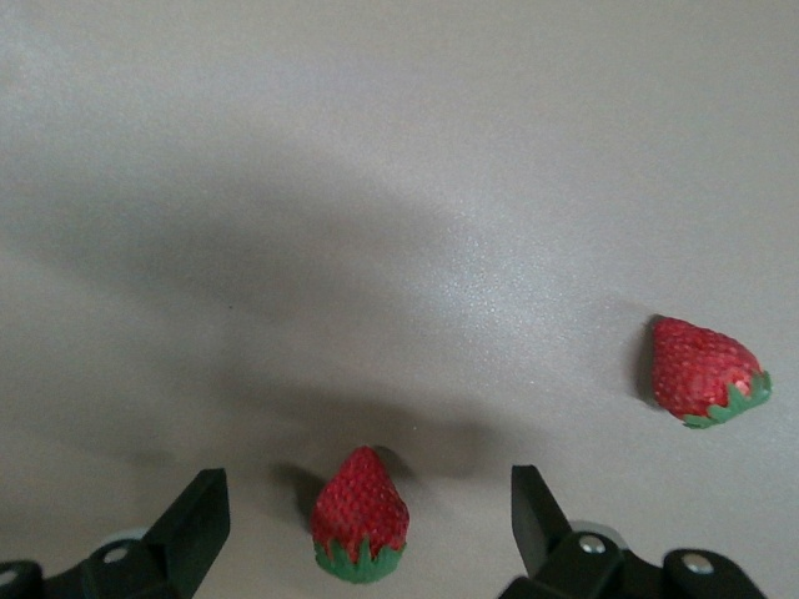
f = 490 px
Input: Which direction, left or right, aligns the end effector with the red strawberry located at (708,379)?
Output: right
